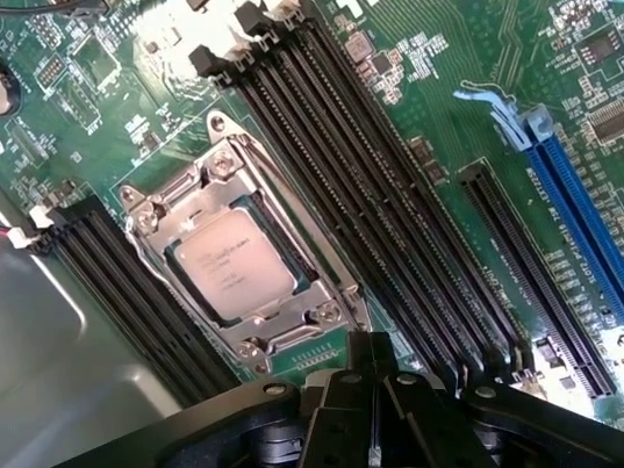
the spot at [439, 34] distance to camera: 131 mm
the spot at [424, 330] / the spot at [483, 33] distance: 106 mm
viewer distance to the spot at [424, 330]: 174 mm
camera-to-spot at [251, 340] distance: 200 mm
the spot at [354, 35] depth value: 138 mm
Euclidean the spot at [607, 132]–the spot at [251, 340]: 153 mm
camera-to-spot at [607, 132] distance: 127 mm
